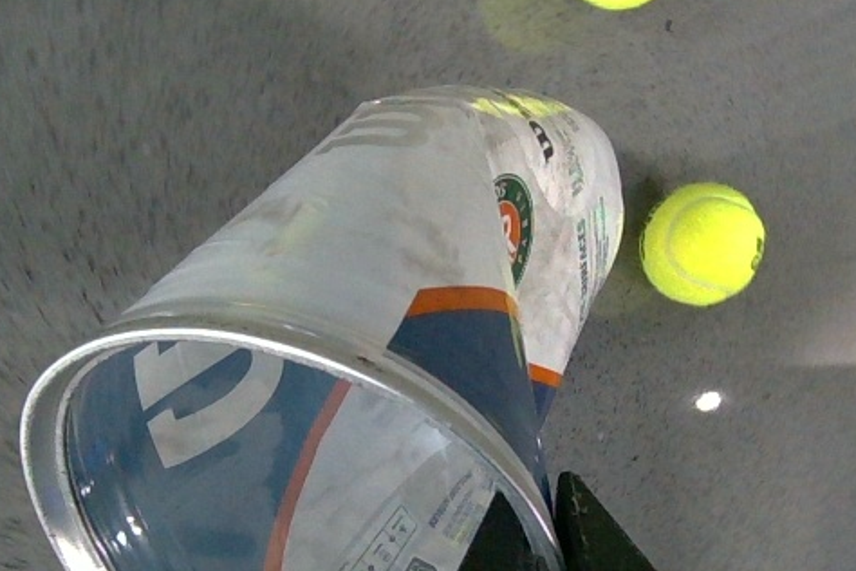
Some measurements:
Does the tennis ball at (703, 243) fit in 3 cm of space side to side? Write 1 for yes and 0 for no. 0
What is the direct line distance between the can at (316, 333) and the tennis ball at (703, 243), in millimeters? 327
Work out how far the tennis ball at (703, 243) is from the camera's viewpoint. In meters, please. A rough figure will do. 0.37
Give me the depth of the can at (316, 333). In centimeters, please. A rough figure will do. 8
